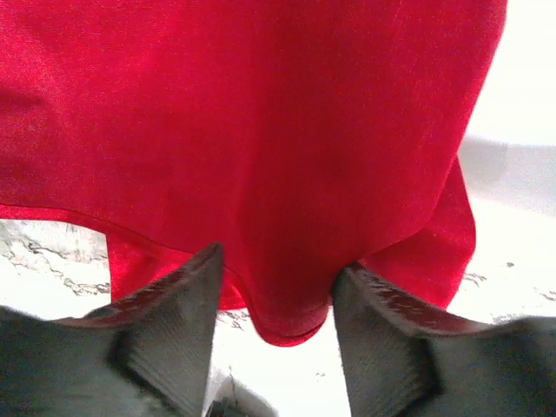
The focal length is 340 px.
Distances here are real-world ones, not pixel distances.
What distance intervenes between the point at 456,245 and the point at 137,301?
13.0 cm

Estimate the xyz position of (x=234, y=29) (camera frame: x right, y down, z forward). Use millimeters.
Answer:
(-18, -76, 143)

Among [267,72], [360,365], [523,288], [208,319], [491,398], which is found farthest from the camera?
[523,288]

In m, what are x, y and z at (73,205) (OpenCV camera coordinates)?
(-0.125, -0.003, 0.206)

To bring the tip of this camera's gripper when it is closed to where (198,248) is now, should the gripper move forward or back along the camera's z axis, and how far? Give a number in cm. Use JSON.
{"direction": "forward", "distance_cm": 3.4}

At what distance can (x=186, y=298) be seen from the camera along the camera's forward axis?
0.289ft

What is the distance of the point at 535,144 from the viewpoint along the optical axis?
0.518 feet

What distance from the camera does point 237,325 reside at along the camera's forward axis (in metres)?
0.20

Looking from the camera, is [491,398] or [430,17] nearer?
[491,398]

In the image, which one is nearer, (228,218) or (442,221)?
(442,221)

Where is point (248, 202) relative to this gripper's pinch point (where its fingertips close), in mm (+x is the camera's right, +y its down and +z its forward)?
(-7, -21, 8)

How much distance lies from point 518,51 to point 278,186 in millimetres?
129

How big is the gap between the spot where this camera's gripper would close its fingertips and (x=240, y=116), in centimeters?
6.1

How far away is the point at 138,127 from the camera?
0.573ft

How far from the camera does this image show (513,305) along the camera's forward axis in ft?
0.55

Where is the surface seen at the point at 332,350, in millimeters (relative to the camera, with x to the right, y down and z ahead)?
(30, 78, 187)

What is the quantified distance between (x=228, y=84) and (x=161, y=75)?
0.04 metres

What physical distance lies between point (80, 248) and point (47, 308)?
2.04 inches

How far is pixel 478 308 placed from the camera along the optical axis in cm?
17.0

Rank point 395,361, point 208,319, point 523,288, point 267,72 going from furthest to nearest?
1. point 523,288
2. point 267,72
3. point 208,319
4. point 395,361

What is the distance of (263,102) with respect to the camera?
0.15m

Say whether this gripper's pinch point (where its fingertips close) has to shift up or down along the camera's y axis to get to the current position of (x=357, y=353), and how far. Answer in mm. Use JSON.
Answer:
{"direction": "down", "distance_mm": 21}

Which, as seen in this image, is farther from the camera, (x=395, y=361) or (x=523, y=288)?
(x=523, y=288)

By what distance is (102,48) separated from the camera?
0.534 ft

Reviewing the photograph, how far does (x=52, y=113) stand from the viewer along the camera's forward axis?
7.26 inches

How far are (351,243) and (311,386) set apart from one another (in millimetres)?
103

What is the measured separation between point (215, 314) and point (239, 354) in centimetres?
9.0
